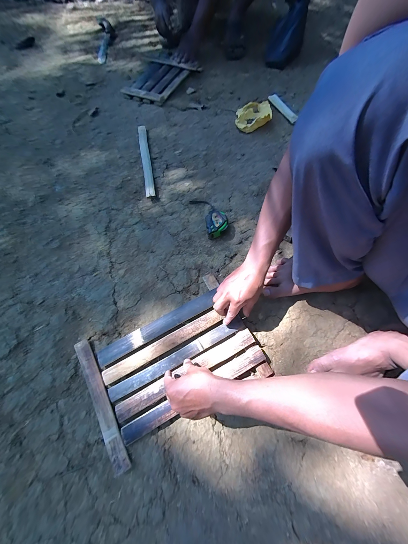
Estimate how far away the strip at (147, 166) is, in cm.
69.4
